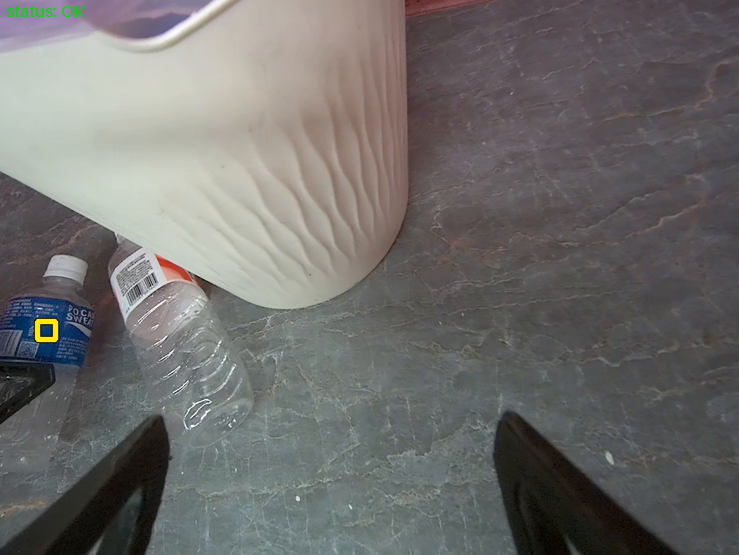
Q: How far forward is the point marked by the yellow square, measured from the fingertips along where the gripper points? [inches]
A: 6.6
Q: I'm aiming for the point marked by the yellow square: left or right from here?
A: left
